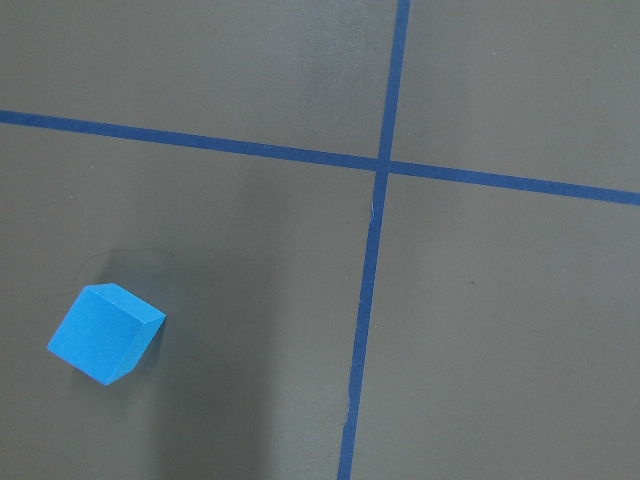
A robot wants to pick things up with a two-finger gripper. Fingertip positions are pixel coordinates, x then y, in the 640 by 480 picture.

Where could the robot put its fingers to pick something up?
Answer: [[97, 268], [130, 388]]

